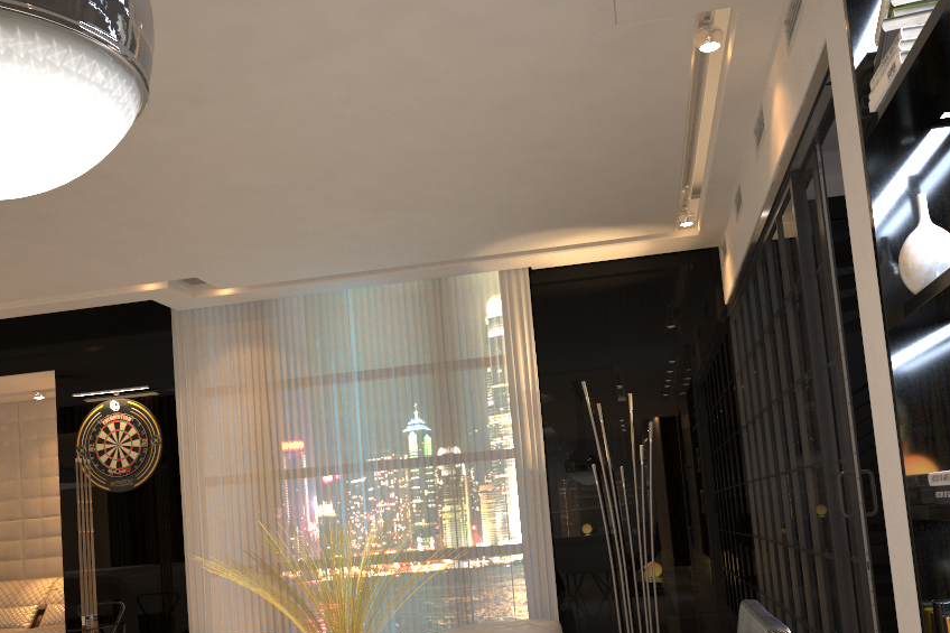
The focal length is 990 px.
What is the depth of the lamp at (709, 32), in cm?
372.3
